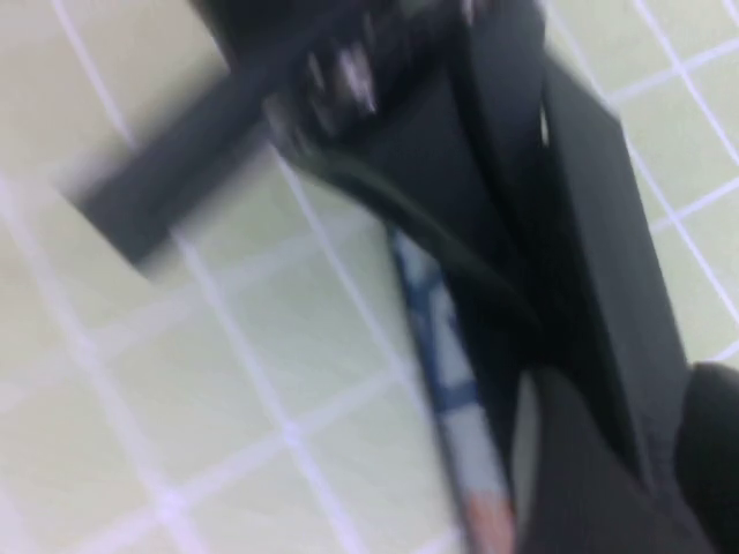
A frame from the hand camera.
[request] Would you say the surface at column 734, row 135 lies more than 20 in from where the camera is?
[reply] nope
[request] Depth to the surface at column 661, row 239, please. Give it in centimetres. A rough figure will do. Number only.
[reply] 26
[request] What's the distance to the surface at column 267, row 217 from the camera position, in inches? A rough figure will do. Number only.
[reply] 9
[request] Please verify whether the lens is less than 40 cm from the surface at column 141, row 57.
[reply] yep
